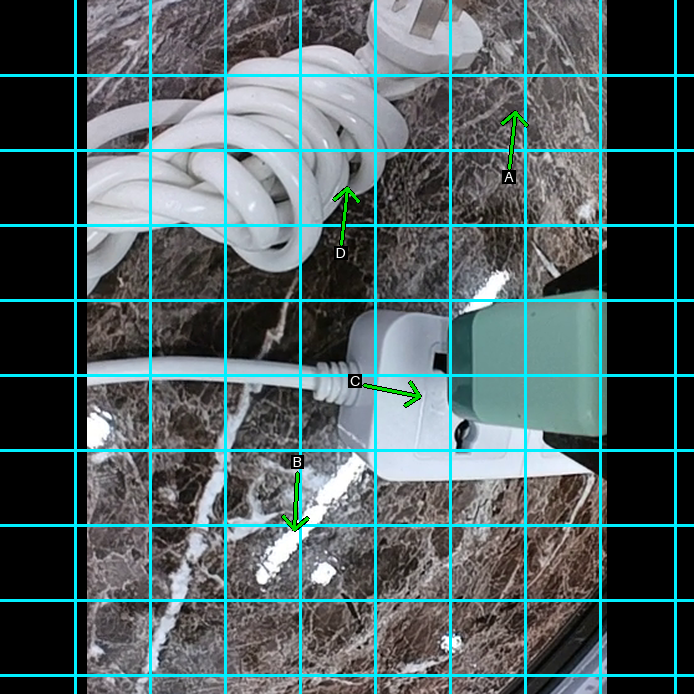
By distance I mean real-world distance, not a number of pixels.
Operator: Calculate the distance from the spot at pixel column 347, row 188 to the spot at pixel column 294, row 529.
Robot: 11.6 cm.
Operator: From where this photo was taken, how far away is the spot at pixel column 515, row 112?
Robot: 15.1 cm.
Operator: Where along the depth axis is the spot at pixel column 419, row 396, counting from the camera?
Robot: 11.5 cm.
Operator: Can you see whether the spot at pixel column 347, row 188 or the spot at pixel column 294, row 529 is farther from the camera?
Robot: The spot at pixel column 294, row 529.
